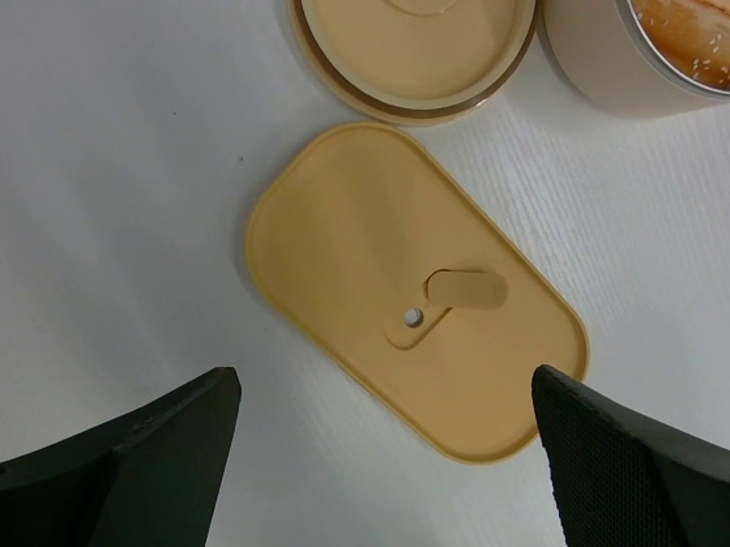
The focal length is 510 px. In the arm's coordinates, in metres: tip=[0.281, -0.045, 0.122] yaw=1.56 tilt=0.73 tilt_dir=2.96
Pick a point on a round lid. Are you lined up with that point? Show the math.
Round lid: pixel (410, 62)
Going straight down, the gripper lands at: (352, 320)
Error right in the image ≈ 0.028 m
Error up in the image ≈ 0.119 m
Image right, in the arm's axes = (cos(yaw), sin(yaw)) = (cos(1.56), sin(1.56)) = (0.011, 1.000)
Image up, in the arm's axes = (-sin(yaw), cos(yaw)) = (-1.000, 0.011)
Move = error right · image right + error up · image up = 0.028 · (0.011, 1.000) + 0.119 · (-1.000, 0.011) = (-0.119, 0.029) m
New position = tip + move = (0.281, -0.045) + (-0.119, 0.029) = (0.162, -0.016) m
Length of the move = √((-0.119)² + 0.029²) = 0.122 m
Lined up (within 0.02 m)? 0.122 ≥ 0.02, so no
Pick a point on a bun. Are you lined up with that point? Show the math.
Bun: pixel (717, 39)
Going straight down, the gripper lands at: (352, 320)
Error right in the image ≈ 0.141 m
Error up in the image ≈ 0.117 m
Image right, in the arm's axes = (cos(yaw), sin(yaw)) = (cos(1.56), sin(1.56)) = (0.011, 1.000)
Image up, in the arm's axes = (-sin(yaw), cos(yaw)) = (-1.000, 0.011)
Move = error right · image right + error up · image up = 0.141 · (0.011, 1.000) + 0.117 · (-1.000, 0.011) = (-0.115, 0.142) m
New position = tip + move = (0.281, -0.045) + (-0.115, 0.142) = (0.166, 0.097) m
Length of the move = √((-0.115)² + 0.142²) = 0.183 m
Lined up (within 0.02 m)? 0.183 ≥ 0.02, so no
